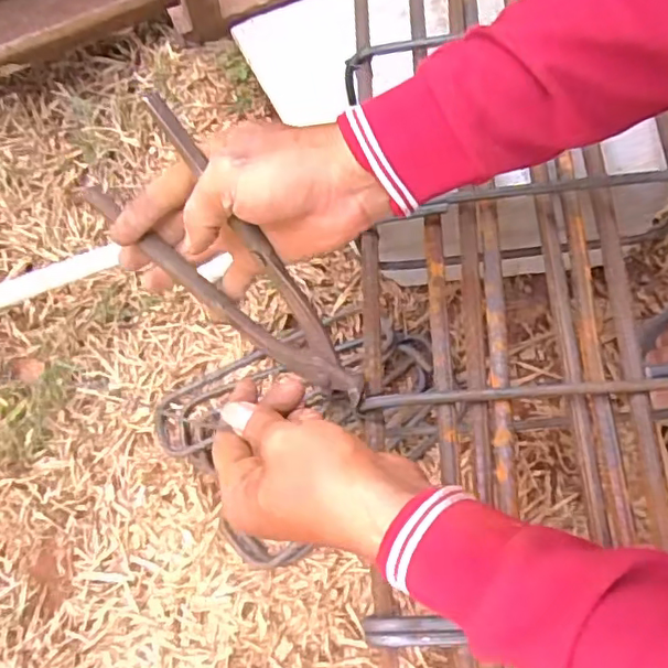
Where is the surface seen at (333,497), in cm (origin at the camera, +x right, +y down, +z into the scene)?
(0.0, 7.7, 29.9)

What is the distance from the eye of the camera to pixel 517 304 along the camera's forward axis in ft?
2.179

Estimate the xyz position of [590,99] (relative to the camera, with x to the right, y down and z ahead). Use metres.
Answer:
(0.123, -0.112, 0.307)

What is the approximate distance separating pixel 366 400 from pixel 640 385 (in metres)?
0.167

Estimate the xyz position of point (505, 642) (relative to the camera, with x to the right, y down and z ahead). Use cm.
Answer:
(6.6, 11.9, 24.8)

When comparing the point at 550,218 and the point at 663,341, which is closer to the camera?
the point at 550,218

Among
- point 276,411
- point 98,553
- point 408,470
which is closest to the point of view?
point 408,470

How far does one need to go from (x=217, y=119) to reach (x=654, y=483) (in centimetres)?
59.3

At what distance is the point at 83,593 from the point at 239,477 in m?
0.362

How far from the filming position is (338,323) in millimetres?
658

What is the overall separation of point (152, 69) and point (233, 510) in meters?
0.610

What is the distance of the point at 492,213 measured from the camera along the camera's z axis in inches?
17.52

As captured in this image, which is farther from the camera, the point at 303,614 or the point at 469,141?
the point at 303,614

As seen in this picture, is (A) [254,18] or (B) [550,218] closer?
(B) [550,218]

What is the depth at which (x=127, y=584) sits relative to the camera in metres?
0.591

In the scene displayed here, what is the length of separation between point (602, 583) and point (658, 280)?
490mm

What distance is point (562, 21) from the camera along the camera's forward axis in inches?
11.38

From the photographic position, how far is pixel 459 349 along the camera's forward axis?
0.644m

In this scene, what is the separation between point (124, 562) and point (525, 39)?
0.547 meters

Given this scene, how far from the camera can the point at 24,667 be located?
1.876 ft

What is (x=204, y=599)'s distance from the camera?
22.45 inches

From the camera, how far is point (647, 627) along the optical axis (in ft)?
0.759

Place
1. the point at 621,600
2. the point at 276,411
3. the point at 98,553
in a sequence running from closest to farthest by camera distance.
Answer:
1. the point at 621,600
2. the point at 276,411
3. the point at 98,553
